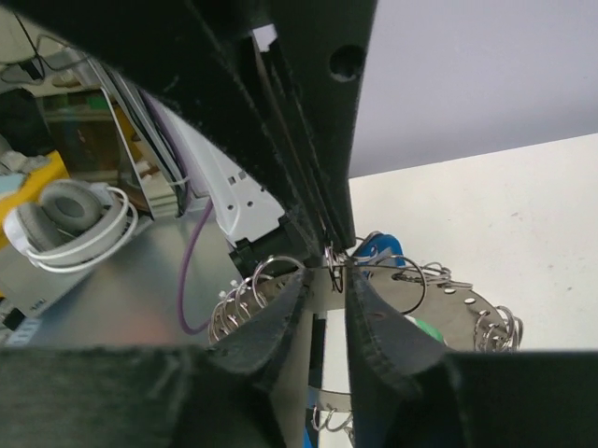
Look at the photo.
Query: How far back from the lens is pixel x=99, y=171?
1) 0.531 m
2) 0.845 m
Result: 2) 0.845 m
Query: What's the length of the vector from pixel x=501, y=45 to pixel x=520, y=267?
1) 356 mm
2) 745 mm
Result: 1) 356 mm
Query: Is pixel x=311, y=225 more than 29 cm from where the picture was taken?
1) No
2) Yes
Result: 1) No
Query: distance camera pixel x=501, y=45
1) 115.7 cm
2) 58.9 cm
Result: 2) 58.9 cm
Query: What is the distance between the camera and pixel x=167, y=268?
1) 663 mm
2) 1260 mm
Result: 1) 663 mm
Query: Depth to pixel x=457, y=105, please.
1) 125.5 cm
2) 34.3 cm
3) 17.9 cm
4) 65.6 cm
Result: 4) 65.6 cm
